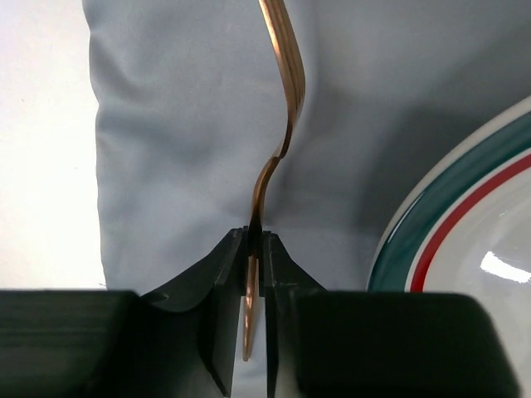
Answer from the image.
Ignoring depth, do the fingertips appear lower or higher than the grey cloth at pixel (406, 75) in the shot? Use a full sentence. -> In the shot, the fingertips appear lower than the grey cloth at pixel (406, 75).
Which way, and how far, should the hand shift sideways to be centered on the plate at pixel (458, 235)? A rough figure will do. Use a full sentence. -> Measured left/right from the fingertips, the plate sits 9 cm to the right.
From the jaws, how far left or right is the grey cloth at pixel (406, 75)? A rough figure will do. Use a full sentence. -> Compared with the fingertips, the grey cloth sits off to the side by 6 cm to the right.
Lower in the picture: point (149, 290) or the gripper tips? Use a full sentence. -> Point (149, 290) is lower in the picture.
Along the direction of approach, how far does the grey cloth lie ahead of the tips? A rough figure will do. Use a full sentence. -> The remaining forward travel before the fingers are even with the grey cloth is 3 cm.
